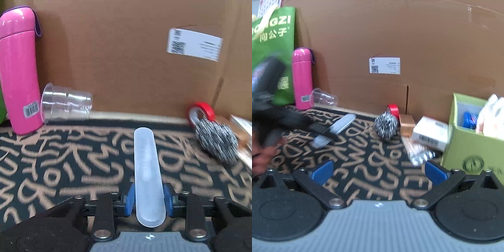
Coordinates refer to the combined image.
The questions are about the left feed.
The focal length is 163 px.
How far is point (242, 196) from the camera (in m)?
0.175
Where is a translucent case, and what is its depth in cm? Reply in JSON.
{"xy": [146, 170], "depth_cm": 15.7}
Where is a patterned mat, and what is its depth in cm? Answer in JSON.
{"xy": [65, 163], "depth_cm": 17.8}
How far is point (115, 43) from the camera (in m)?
0.193
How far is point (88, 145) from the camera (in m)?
0.205
